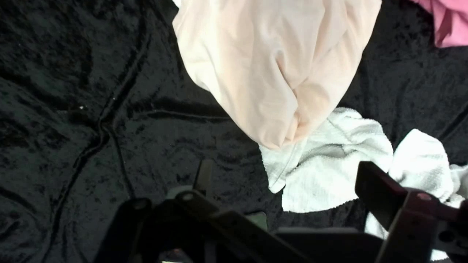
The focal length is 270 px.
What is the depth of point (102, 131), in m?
0.43
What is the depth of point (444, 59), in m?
0.41
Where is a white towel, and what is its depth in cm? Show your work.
Position in the image: (312, 165)
Edges: (271, 190), (384, 134)
Size in pixels = √((384 - 271)² + (190 - 134)²) = 126 px
True size ≈ 18.7 cm
Depth = focal length × true size / size in pixels = 270 × 18.7 / 126 = 40.1 cm
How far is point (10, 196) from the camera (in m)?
0.46
